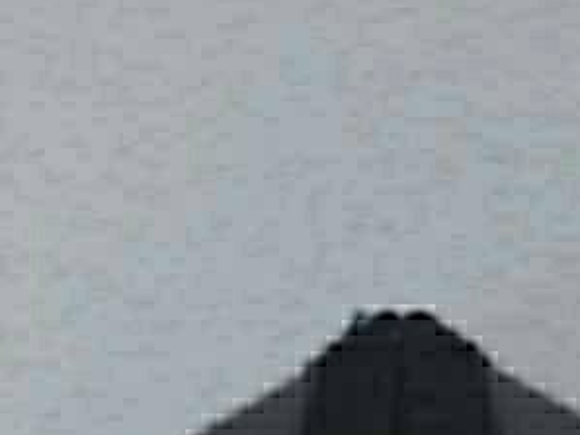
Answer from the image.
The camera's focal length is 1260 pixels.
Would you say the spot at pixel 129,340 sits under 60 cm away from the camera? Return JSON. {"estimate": true}
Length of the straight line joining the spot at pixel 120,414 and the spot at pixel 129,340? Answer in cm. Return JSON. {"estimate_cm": 2.6}
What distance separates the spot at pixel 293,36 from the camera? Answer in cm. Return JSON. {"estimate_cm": 47.3}
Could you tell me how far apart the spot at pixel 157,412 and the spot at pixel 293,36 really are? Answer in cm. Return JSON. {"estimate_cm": 15.1}
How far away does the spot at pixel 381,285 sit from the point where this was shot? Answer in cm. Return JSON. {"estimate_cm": 41.4}
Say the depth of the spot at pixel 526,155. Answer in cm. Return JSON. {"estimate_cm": 42.4}
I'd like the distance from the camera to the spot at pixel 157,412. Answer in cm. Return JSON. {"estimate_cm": 41.3}
